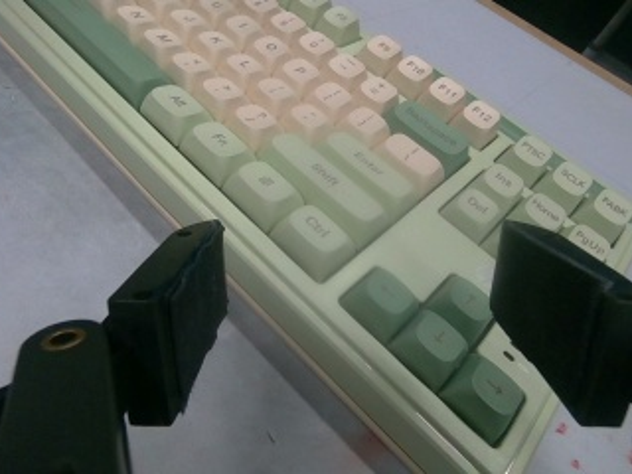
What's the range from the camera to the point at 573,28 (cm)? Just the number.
139.9
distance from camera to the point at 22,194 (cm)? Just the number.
14.7
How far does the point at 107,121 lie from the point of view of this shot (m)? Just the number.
0.153
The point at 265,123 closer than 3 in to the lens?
Nope.
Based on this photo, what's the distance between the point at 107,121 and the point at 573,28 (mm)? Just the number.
1688
